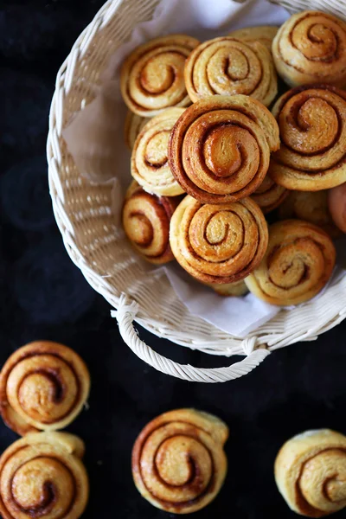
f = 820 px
To grasp the baked dough spiral at (222,148), the gripper must open about 6.7 centimeters.
